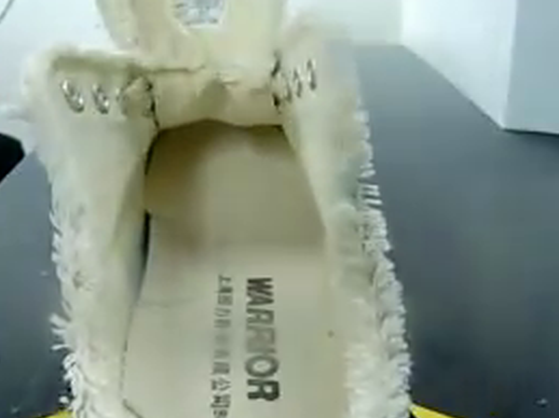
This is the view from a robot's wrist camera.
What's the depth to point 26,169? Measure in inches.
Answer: Point 26,169 sits about 11.8 inches away.
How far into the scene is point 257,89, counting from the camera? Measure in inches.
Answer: Maybe 6.7 inches.
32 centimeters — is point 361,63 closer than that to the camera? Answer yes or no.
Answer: No
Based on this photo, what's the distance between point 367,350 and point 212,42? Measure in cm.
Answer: Close to 12.7 centimeters.
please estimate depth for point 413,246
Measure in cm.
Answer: Looks like 20.3 centimeters.
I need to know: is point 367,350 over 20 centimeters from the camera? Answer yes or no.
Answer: No
